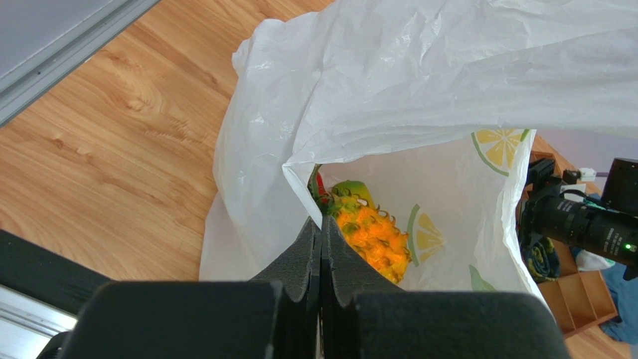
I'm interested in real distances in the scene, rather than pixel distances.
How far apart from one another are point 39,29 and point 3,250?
0.245 meters

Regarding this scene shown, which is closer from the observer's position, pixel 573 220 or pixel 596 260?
pixel 573 220

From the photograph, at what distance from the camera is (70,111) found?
0.328 metres

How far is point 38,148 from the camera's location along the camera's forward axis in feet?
0.998

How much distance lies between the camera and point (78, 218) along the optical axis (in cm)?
30.1

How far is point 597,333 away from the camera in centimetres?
65.5

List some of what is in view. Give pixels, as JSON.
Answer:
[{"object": "plastic bag", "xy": [449, 89]}]

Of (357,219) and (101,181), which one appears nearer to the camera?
(357,219)

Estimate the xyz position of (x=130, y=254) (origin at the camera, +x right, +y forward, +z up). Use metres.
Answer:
(-0.187, 0.312, -0.070)

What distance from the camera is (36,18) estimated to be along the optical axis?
1.127 feet

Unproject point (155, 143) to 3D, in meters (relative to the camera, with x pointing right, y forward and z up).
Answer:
(-0.187, 0.359, 0.044)

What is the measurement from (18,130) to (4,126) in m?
0.010

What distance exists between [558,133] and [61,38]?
100.4cm

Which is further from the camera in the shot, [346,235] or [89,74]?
[89,74]

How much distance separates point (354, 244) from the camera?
0.927 ft

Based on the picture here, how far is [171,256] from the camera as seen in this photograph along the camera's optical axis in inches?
12.95

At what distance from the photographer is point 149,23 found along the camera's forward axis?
15.91 inches

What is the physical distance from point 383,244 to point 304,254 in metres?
0.203
